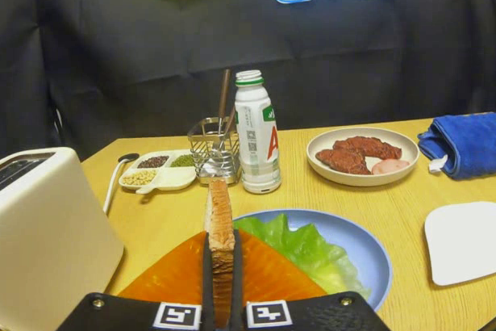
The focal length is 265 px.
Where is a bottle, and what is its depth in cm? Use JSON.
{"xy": [255, 134], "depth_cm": 36.5}
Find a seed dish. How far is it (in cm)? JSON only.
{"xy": [158, 170], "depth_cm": 49.3}
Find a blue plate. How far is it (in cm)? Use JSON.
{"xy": [369, 252], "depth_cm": 20.1}
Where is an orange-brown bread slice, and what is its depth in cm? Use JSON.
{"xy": [180, 275], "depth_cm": 9.2}
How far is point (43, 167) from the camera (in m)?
0.186
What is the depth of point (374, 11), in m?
0.569
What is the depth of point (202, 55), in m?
0.714
